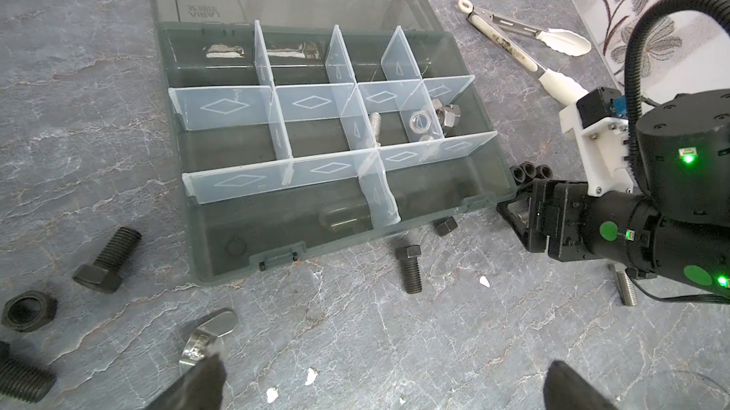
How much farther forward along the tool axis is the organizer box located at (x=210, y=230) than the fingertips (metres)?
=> 0.156 m
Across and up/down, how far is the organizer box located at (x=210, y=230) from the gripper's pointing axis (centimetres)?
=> 13.5 cm left; 5.4 cm down
